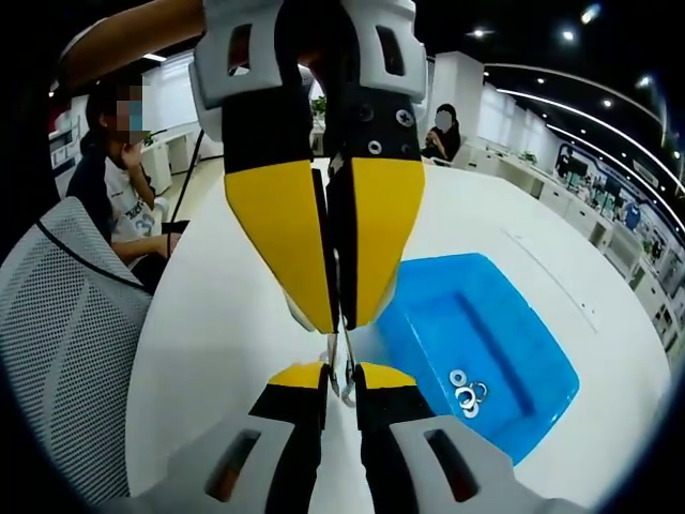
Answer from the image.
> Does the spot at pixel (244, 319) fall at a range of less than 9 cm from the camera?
Nope.
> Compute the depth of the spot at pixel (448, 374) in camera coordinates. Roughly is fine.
Approx. 15 cm.
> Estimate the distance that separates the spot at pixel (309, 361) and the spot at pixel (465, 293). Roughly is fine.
Approx. 17 cm.
